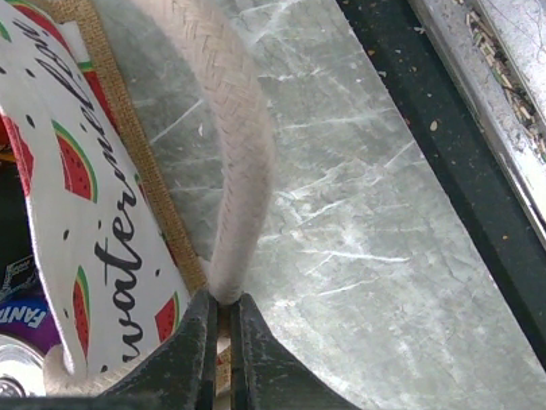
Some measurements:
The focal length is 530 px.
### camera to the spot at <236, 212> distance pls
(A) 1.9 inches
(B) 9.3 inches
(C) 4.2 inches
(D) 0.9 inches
(C) 4.2 inches

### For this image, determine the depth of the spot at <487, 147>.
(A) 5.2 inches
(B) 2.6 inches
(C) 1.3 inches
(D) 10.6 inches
(D) 10.6 inches

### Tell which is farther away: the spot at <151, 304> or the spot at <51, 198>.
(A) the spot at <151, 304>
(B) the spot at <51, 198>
(A) the spot at <151, 304>

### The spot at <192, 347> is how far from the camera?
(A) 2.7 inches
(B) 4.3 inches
(B) 4.3 inches

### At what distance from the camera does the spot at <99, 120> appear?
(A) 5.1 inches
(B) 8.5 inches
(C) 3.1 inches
(B) 8.5 inches

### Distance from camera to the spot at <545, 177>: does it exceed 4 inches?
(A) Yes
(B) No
(A) Yes

